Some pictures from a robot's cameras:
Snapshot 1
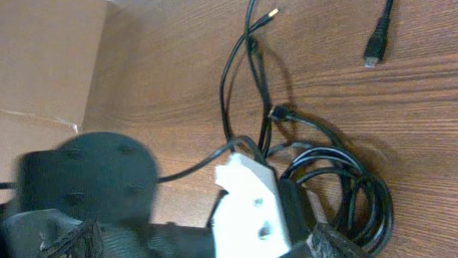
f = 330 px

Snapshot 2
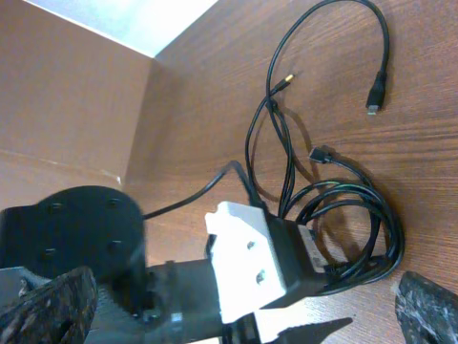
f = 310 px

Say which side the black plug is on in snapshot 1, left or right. right
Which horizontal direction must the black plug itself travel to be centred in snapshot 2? left
